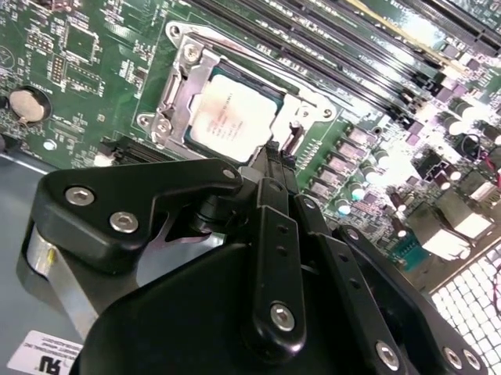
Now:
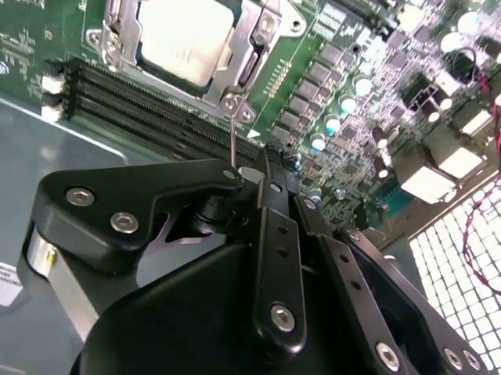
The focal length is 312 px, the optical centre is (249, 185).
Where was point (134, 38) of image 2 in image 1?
[184, 122]
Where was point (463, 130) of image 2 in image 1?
[471, 196]
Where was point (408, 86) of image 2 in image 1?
[421, 159]
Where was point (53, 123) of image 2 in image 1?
hidden
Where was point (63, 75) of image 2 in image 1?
[114, 153]
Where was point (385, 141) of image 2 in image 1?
[404, 207]
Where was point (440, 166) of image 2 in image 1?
[455, 228]
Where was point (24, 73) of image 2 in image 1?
[71, 148]
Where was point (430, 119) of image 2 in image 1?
[443, 188]
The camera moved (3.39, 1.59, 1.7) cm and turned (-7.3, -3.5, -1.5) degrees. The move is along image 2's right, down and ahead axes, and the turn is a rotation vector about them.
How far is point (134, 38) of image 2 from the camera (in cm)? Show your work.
In image 1: (184, 122)
Lens distortion: small
Without the rotation = (184, 122) rotated by (7.3, 3.5, 1.5) degrees = (204, 79)
Disparity in x = 204 − 134 = 70 px
Pixels from centre = 204 − 249 = -45 px
Depth = (focal length × move right − pixels from centre × move ahead) ÷ disparity = (312 × 3.39 − (-45) × 1.7) ÷ 70 = (1057.68 − (-76.5)) ÷ 70 = 1134.18 ÷ 70 = 16.2 cm
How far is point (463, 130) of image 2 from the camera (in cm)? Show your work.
In image 1: (471, 196)
Lens distortion: small
Without the rotation = (471, 196) rotated by (7.3, 3.5, 1.5) degrees = (502, 162)
Disparity in x = 502 − 463 = 39 px
Pixels from centre = 502 − 249 = 253 px
Depth = (focal length × move right − pixels from centre × move ahead) ÷ disparity = (312 × 3.39 − 253 × 1.7) ÷ 39 = (1057.68 − 430.1) ÷ 39 = 627.58 ÷ 39 = 16.1 cm
